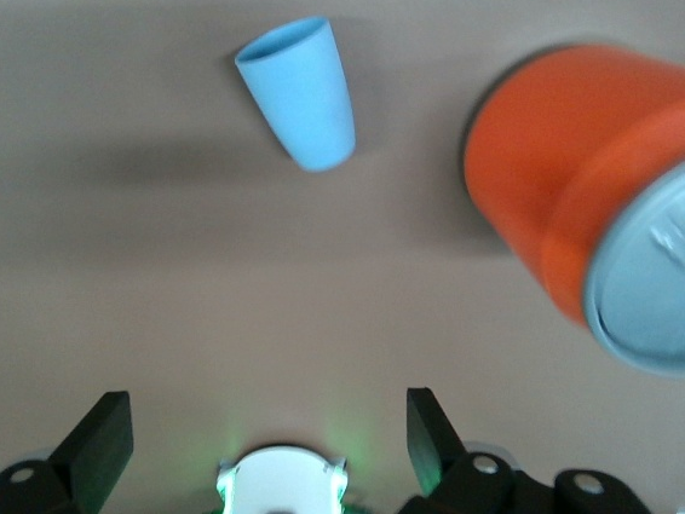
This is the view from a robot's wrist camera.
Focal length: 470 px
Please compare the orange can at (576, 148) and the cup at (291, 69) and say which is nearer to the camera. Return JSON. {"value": "orange can"}
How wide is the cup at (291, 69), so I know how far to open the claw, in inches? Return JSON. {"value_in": 2.7}
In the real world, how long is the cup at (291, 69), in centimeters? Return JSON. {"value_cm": 12.1}
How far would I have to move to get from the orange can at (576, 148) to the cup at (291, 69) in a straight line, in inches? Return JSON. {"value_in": 7.7}
